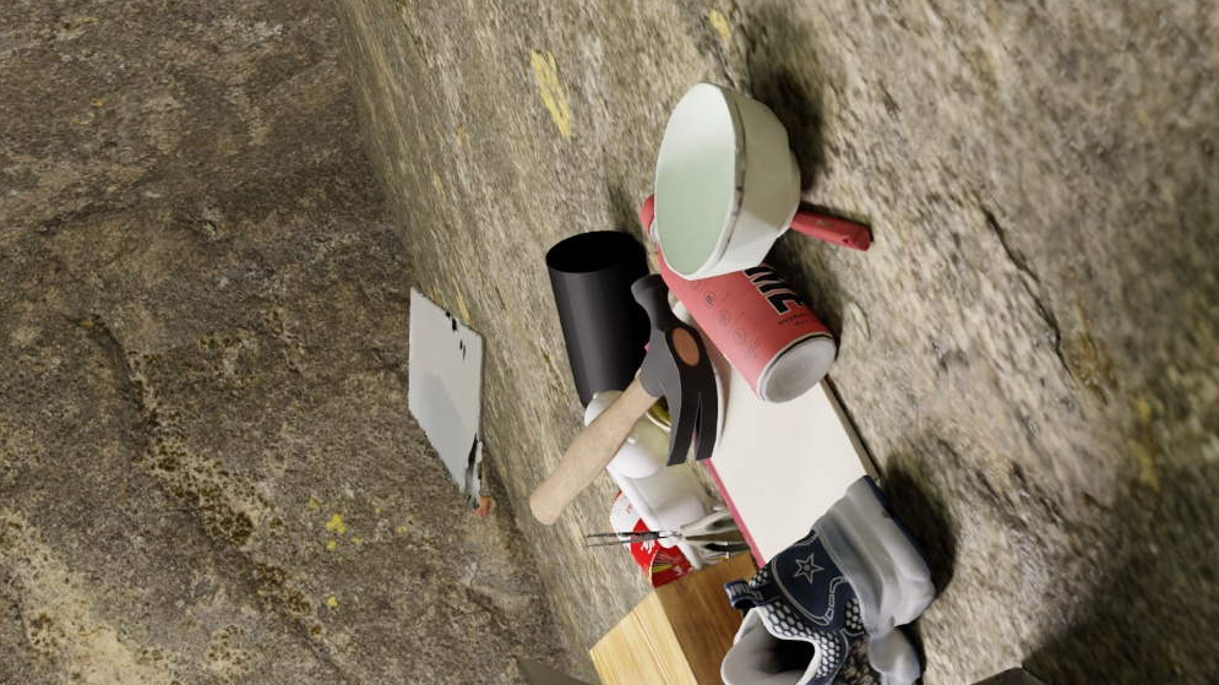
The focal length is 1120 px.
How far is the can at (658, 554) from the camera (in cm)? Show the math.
Edge pixels: (611, 503), (697, 568)
True size across the line of sight ≈ 11.1 cm
Size in pixels = sqrt((697 - 611)^2 + (568 - 503)^2) = 108 px
Depth = focal length * true size / size in pixels = 1120 * 11.1 / 108 = 115.1 cm
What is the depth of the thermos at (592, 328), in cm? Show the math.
Edge pixels: (586, 232), (623, 390)
True size across the line of sight ≈ 15.9 cm
Size in pixels = sqrt((623 - 586)^2 + (390 - 232)^2) = 162 px
Depth = focal length * true size / size in pixels = 1120 * 15.9 / 162 = 109.9 cm
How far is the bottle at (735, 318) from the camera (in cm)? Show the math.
Edge pixels: (660, 253), (784, 402)
True size across the line of sight ≈ 13.0 cm
Size in pixels = sqrt((784 - 660)^2 + (402 - 253)^2) = 194 px
Depth = focal length * true size / size in pixels = 1120 * 13.0 / 194 = 75.1 cm
